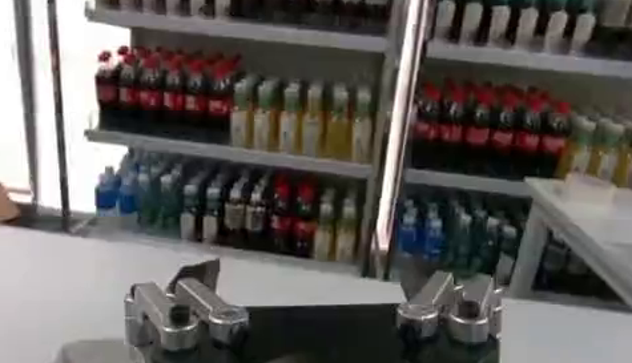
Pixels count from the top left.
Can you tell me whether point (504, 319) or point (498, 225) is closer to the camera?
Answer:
point (504, 319)
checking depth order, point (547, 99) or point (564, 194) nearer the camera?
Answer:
point (564, 194)
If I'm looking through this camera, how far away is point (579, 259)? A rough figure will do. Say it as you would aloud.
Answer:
four feet
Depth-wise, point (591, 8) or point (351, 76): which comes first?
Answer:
point (591, 8)
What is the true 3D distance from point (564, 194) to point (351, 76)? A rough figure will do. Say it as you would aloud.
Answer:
three feet
